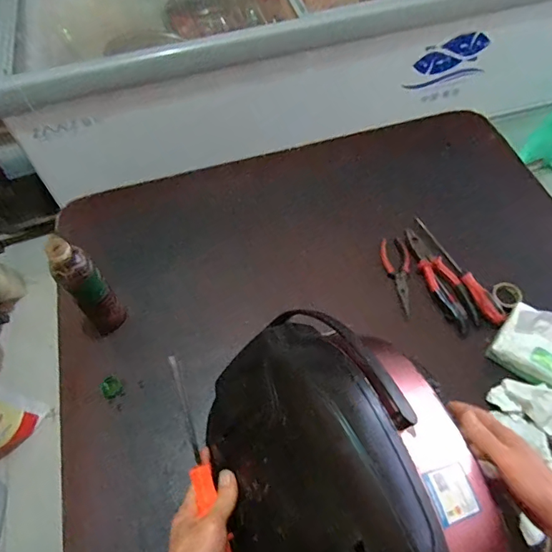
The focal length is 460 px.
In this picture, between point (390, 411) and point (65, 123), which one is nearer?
point (390, 411)

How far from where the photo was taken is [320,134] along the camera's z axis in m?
1.553

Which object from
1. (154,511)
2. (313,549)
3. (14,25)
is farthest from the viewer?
(14,25)

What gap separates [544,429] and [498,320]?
0.172 meters

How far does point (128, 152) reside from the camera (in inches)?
54.30

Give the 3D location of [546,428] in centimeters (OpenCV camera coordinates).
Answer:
(38.8, 21.8, 66.4)

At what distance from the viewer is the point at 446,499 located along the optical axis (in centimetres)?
41.0

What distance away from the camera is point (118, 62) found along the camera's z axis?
125.4cm

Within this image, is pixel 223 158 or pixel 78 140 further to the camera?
pixel 223 158

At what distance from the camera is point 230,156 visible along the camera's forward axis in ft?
4.973

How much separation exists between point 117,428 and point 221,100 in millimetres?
1068

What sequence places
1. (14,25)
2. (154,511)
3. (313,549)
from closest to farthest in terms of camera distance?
1. (313,549)
2. (154,511)
3. (14,25)

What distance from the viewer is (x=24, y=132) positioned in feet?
3.990

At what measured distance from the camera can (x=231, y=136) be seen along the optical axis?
149.6 cm

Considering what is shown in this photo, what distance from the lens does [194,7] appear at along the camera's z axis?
5.931 ft

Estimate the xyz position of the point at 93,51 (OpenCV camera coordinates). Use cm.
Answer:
(-70.8, -87.4, 180.4)

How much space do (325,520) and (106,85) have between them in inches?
48.32

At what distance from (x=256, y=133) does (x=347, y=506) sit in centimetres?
130.5

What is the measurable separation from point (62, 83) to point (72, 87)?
0.027 metres

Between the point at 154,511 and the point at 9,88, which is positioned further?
the point at 9,88

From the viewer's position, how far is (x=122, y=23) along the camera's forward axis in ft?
5.848

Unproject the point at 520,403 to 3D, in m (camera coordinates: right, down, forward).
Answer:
(0.356, 0.186, 0.676)

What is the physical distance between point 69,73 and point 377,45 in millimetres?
876
